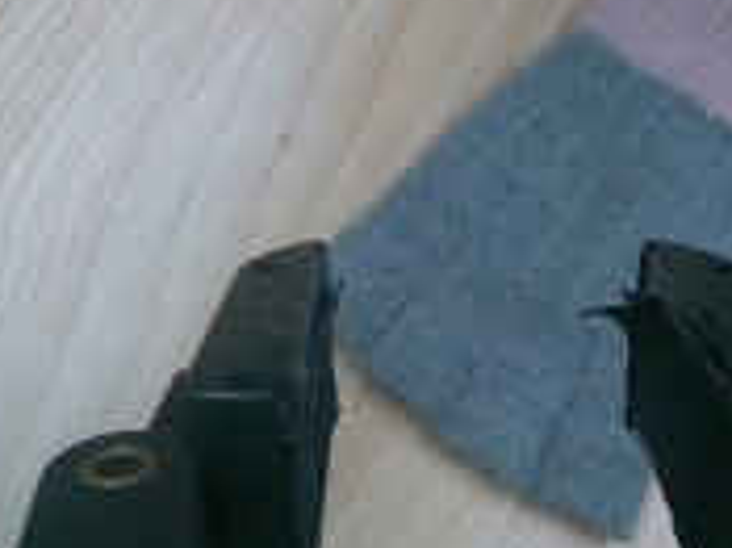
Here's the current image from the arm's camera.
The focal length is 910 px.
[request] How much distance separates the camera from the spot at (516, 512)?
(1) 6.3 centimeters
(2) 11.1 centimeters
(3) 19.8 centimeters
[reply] 3
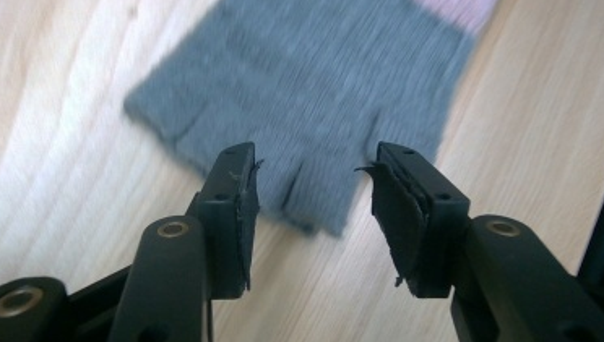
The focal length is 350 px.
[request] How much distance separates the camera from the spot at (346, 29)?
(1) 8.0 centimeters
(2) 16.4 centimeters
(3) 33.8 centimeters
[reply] 2
